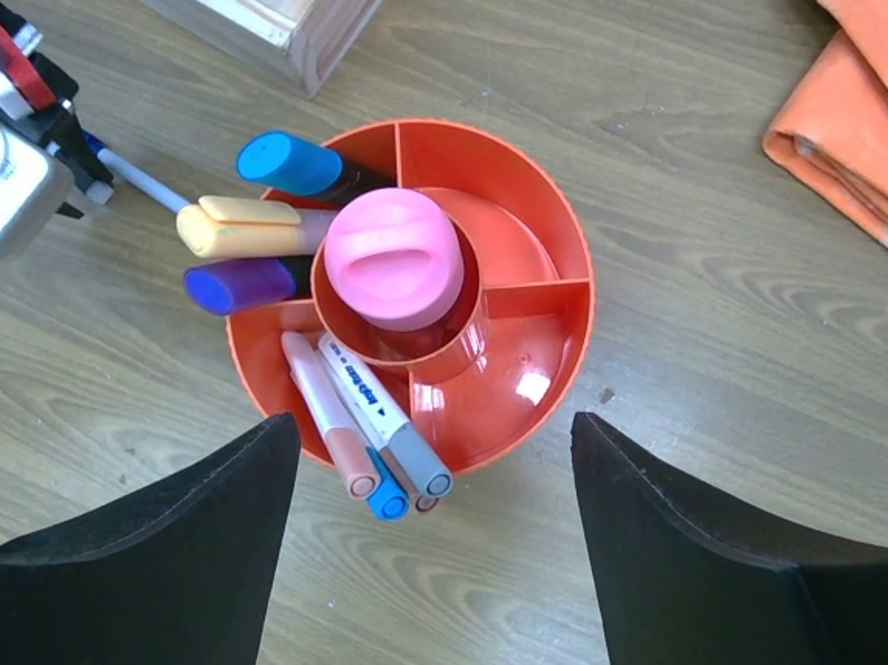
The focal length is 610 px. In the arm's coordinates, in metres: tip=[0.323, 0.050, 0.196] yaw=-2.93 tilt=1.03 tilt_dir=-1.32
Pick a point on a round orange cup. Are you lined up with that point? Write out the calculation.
Round orange cup: pixel (478, 383)
Spot straight below the gripper: (467, 436)
Error right in the image ≈ 0.006 m
Error up in the image ≈ 0.028 m
Image right, in the arm's axes = (cos(yaw), sin(yaw)) = (cos(-2.93), sin(-2.93)) = (-0.978, -0.210)
Image up, in the arm's axes = (-sin(yaw), cos(yaw)) = (0.210, -0.978)
Move = error right × image right + error up × image up = 0.006 × (-0.978, -0.210) + 0.028 × (0.210, -0.978) = (0.000, -0.029) m
Target = tip + move = (0.323, 0.050) + (0.000, -0.029) = (0.323, 0.021) m
Length of the move = √(0.000² + (-0.029)²) = 0.029 m
Lined up (within 0.02 m)? 0.029 ≥ 0.02, so no
